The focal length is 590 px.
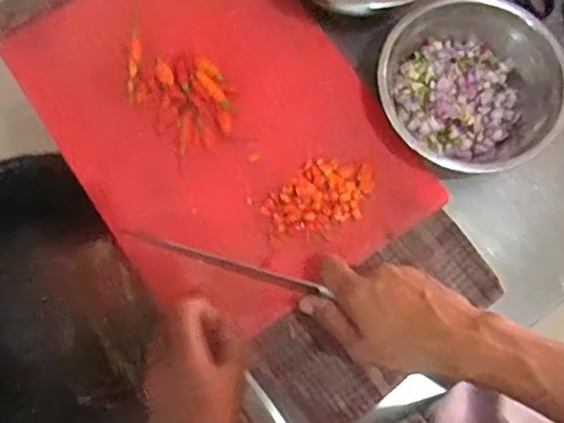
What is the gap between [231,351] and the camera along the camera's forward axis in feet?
1.637

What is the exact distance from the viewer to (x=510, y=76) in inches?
23.99

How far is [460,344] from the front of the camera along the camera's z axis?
1.451 feet

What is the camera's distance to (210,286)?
1.837ft

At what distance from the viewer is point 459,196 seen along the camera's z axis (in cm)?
59.4

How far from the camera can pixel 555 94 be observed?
591mm

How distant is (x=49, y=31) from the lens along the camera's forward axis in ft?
1.915

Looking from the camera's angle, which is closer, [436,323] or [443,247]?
[436,323]

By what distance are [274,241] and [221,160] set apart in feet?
0.309

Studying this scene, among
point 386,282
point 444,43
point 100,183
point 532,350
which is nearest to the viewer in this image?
point 532,350

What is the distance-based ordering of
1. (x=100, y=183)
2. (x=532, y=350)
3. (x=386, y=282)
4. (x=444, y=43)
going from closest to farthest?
(x=532, y=350), (x=386, y=282), (x=100, y=183), (x=444, y=43)

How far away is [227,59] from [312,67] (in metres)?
0.085

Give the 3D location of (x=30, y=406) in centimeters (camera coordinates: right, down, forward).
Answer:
(-36.6, 28.4, 83.5)

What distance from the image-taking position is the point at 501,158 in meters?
0.603

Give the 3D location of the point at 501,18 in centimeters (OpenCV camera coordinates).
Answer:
(21.2, -18.8, 58.8)

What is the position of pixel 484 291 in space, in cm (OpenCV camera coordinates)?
(19.4, 7.7, 58.7)

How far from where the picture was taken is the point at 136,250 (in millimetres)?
557

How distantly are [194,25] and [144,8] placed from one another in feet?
0.186

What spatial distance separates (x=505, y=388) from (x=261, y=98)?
330 millimetres

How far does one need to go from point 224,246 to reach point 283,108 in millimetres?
147

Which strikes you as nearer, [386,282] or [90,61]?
[386,282]

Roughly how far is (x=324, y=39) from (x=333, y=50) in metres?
0.014

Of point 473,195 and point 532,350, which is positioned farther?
point 473,195
